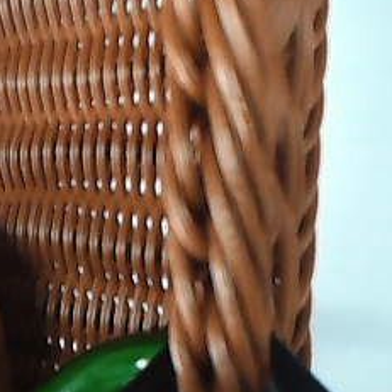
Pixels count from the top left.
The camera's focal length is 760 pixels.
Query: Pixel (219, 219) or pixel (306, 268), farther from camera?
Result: pixel (306, 268)
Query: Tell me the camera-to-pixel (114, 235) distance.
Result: roughly 0.207 m
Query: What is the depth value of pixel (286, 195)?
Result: roughly 0.121 m
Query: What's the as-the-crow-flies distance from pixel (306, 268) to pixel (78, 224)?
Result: roughly 0.092 m
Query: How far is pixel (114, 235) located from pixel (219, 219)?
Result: roughly 0.106 m
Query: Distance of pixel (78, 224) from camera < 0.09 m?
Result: no
